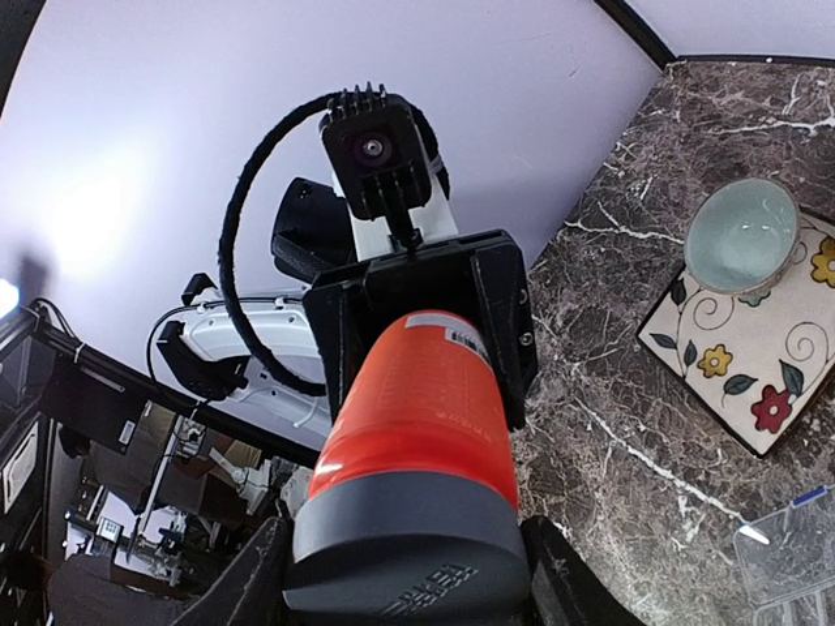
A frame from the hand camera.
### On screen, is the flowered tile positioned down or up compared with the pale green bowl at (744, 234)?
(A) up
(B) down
(B) down

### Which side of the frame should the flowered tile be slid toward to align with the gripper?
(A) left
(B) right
(A) left

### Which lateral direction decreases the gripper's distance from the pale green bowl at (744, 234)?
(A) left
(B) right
(B) right

